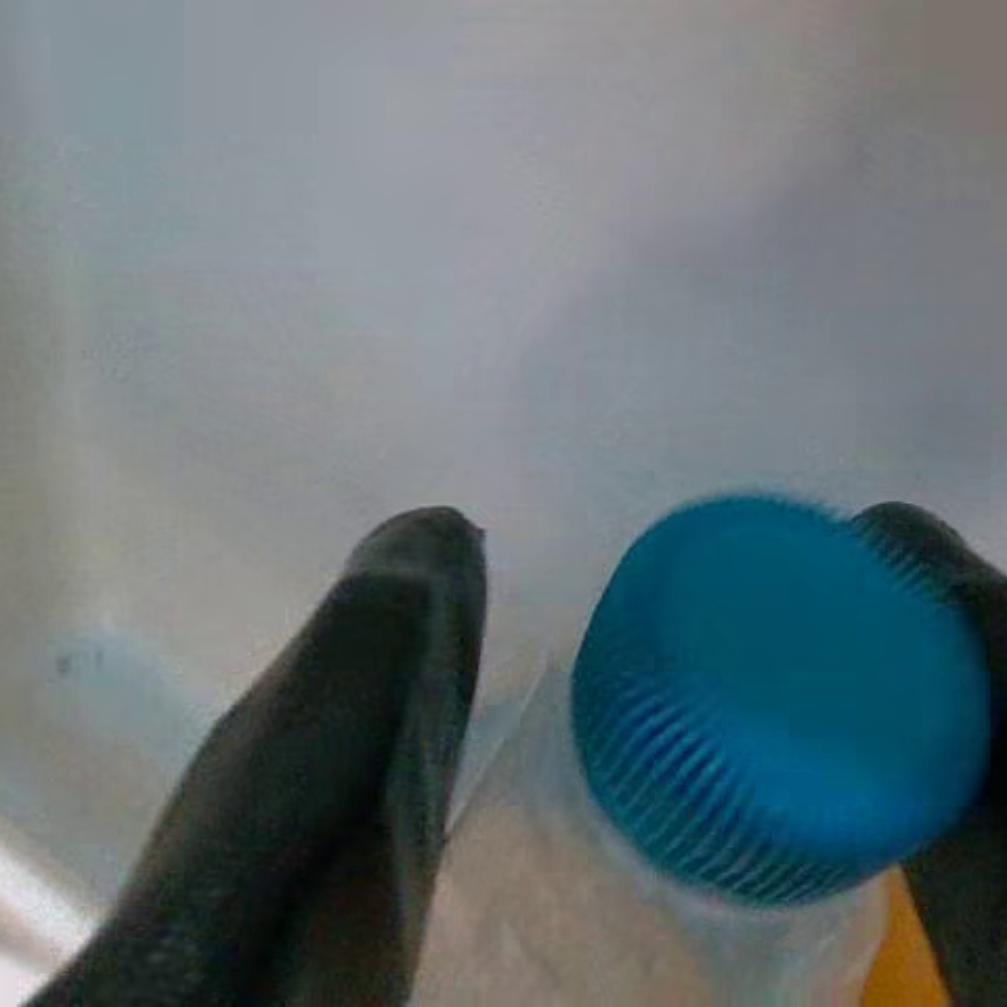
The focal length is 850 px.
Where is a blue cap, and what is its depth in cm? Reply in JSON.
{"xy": [781, 687], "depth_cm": 6.5}
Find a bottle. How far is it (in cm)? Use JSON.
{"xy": [762, 729], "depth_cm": 6.4}
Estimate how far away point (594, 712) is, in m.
0.070
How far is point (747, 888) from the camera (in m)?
0.067
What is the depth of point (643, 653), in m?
0.068
